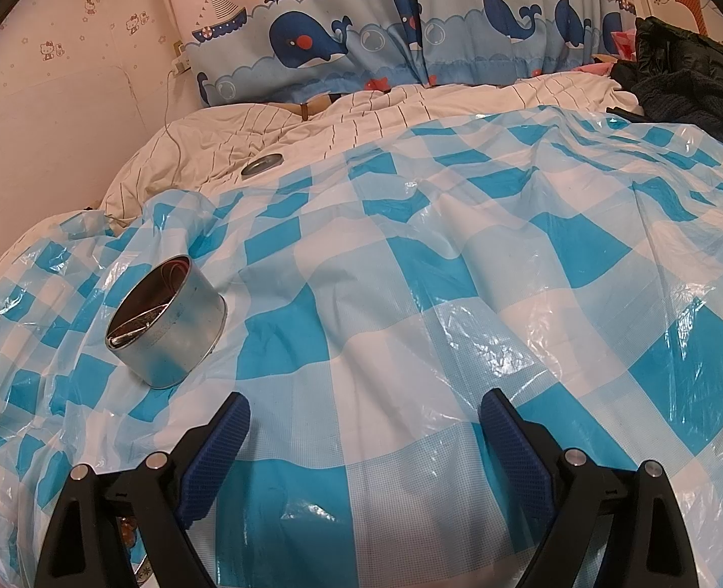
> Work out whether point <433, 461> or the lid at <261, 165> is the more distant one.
The lid at <261, 165>
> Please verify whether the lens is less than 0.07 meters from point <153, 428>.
No
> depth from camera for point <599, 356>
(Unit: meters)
0.105 meters
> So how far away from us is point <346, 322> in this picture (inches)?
6.1 inches
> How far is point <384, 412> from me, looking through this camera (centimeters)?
11.8 centimeters
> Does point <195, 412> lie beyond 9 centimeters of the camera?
Yes
